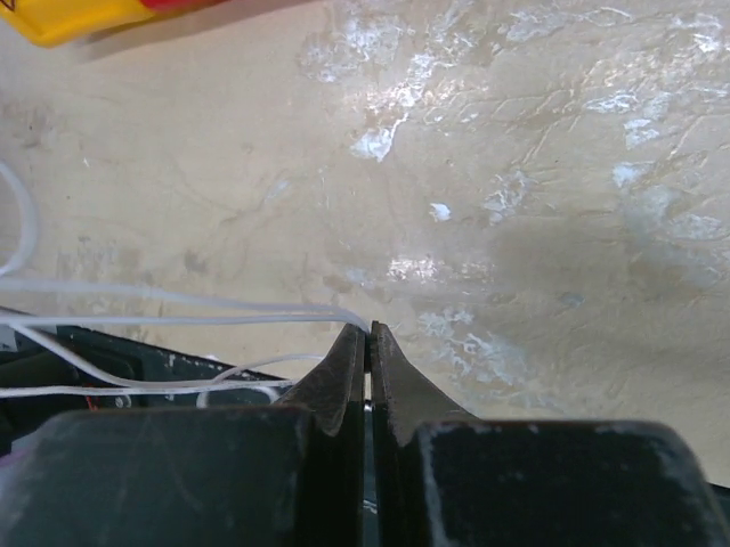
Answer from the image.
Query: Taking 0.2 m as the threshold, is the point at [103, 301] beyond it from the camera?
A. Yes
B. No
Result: A
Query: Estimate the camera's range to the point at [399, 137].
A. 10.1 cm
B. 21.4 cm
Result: B
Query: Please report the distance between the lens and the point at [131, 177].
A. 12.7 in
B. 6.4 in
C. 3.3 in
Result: A
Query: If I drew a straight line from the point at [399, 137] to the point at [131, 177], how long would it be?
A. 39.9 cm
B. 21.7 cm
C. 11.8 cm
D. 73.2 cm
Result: B
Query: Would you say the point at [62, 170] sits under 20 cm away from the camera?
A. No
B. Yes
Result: A
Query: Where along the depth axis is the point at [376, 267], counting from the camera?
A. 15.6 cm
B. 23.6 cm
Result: B
